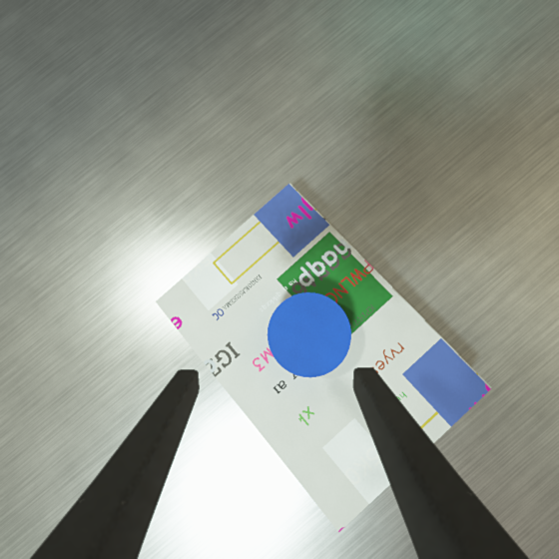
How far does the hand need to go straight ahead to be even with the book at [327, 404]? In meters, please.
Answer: 0.080 m from the fingertips.
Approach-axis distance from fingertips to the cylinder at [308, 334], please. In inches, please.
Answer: 3.0 in more.
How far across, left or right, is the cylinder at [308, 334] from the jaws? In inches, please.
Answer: 0.8 in to the right to line up with the cylinder at [308, 334].
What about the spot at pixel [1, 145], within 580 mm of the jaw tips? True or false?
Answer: True
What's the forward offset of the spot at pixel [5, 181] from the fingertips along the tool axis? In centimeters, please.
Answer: Roughly 20.6 cm ahead of the tips.
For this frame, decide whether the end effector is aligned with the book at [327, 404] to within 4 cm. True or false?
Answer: False
